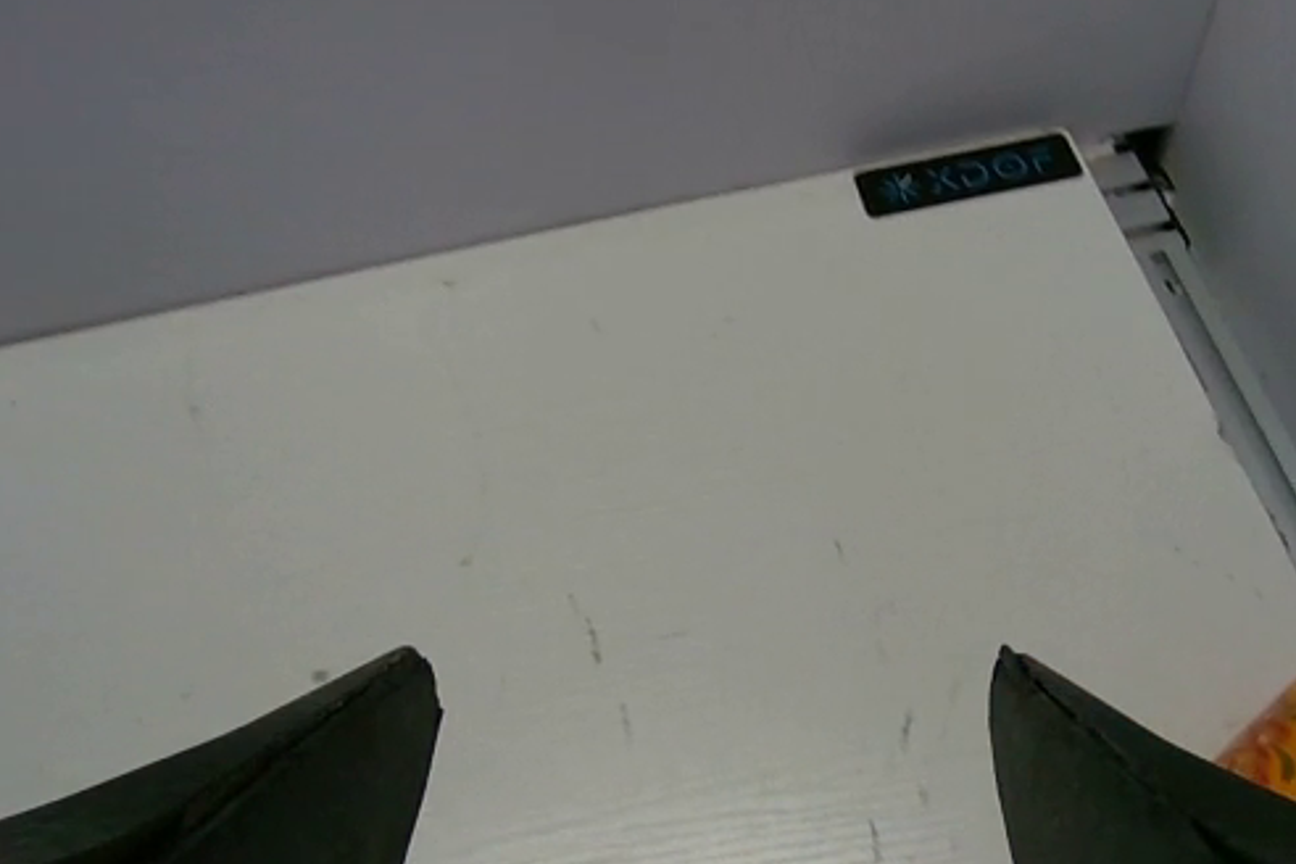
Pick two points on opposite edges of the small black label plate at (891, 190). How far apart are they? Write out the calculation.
True size ≈ 10.8 cm
Opposite edges: (863, 196), (1072, 154)
Size in pixels = √((1072 - 863)² + (196 - 154)²) = 213 px
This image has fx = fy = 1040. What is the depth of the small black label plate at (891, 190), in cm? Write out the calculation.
Distance from the camera = focal length · true size / size in pixels = 1040 · 10.8 / 213 = 52.7 cm
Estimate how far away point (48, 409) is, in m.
0.49
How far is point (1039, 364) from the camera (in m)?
0.46
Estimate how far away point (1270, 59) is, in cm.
44.7
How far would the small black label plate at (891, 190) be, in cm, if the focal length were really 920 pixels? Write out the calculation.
Distance from the camera = focal length · true size / size in pixels = 920 · 10.8 / 213 = 46.6 cm
